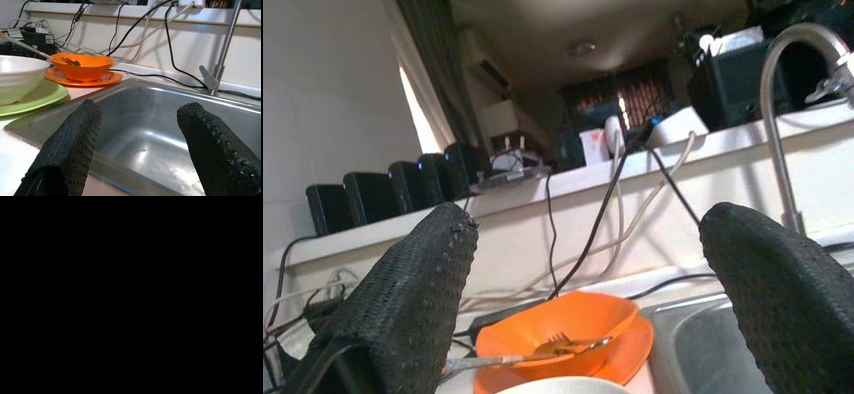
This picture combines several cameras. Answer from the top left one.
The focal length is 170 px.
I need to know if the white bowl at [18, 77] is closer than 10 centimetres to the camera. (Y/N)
N
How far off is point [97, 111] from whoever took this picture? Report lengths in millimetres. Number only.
97
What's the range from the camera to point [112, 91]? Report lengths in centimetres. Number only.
42.2
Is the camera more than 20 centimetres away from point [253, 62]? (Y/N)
Y
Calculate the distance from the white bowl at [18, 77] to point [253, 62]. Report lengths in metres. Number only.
0.574
